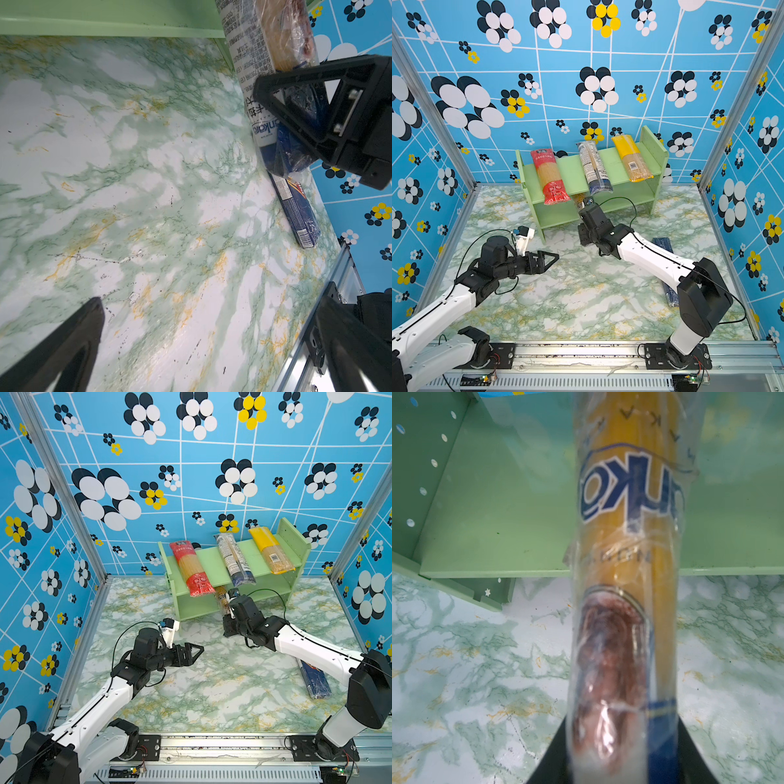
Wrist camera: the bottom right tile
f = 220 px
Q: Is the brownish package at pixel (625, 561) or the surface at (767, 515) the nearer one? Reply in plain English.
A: In this photo, of the brownish package at pixel (625, 561) and the surface at (767, 515), the one closer to the camera is the brownish package at pixel (625, 561).
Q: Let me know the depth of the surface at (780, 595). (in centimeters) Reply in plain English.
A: Looking through the camera, the surface at (780, 595) is about 24.2 centimeters away.
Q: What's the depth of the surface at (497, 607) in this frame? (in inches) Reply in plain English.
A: Seen from the camera, the surface at (497, 607) lies at a depth of 10.7 inches.
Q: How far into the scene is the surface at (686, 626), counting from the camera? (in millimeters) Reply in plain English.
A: The estimated depth of the surface at (686, 626) from the camera is 250 millimeters.
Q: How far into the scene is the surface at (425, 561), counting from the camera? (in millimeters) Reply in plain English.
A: From where the picture was taken, the surface at (425, 561) is about 187 millimeters away.
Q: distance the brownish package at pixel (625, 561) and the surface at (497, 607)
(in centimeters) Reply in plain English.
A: The surface at (497, 607) lies at a distance from the brownish package at pixel (625, 561) of about 24.3 centimeters.
